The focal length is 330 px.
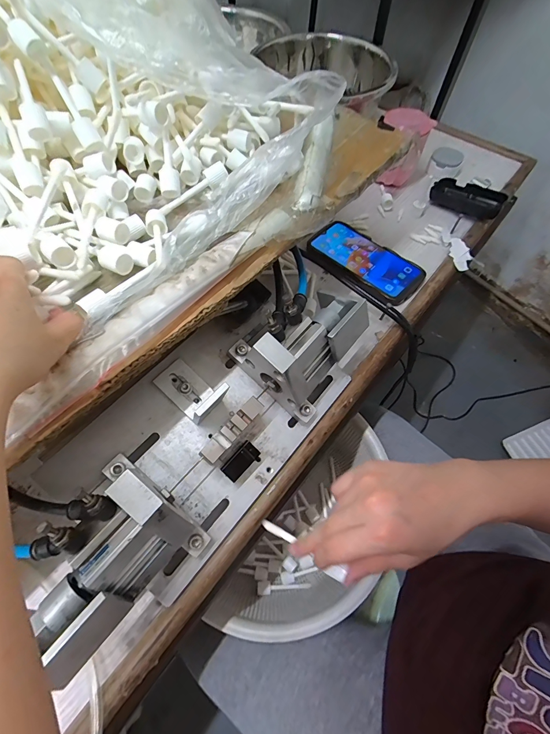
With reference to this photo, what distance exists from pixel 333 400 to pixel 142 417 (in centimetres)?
20.0

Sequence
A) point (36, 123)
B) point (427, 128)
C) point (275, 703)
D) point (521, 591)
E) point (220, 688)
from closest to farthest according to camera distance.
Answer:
1. point (36, 123)
2. point (521, 591)
3. point (275, 703)
4. point (220, 688)
5. point (427, 128)

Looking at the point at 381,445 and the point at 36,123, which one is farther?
the point at 381,445

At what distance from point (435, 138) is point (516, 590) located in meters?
0.800

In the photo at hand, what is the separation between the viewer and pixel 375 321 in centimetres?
44.2

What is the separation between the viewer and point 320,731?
13.73 inches

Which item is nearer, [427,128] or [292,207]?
[292,207]

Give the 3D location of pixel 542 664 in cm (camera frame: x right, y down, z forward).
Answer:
(18.5, 20.5, 23.0)

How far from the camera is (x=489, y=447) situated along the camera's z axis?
107.1cm

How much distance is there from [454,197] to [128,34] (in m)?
0.529

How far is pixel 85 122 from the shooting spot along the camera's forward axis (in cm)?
29.7

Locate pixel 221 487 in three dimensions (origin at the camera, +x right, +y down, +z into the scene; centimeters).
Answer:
(-5.1, 11.4, 31.6)

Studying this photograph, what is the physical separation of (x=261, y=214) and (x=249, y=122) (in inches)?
4.30

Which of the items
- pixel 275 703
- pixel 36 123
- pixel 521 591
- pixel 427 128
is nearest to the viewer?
pixel 36 123

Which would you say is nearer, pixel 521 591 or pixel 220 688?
pixel 521 591

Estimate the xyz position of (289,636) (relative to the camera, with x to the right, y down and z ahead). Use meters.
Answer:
(0.018, 0.341, 0.421)

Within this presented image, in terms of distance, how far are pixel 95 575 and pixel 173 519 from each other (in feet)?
0.186

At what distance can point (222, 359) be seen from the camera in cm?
35.1

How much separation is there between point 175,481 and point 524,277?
1.435 metres

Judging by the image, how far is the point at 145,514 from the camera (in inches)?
9.25

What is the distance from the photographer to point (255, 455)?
0.312 m

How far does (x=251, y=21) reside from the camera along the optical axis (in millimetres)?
741

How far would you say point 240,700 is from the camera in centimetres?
39.9
